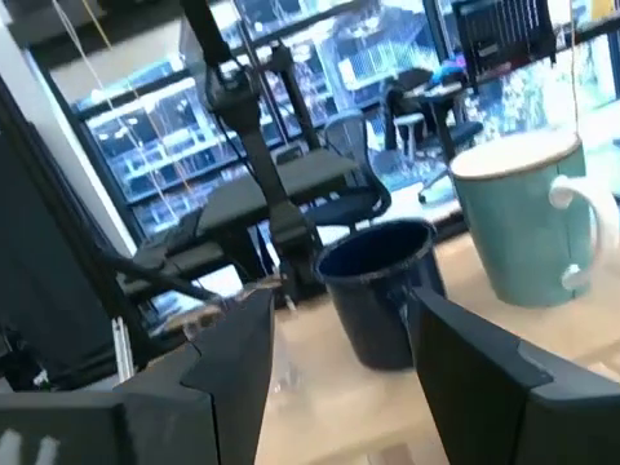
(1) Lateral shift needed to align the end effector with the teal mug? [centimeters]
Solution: Just about 14.5 cm right.
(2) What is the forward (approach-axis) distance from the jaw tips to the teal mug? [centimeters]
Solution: Roughly 18.5 cm ahead of the tips.
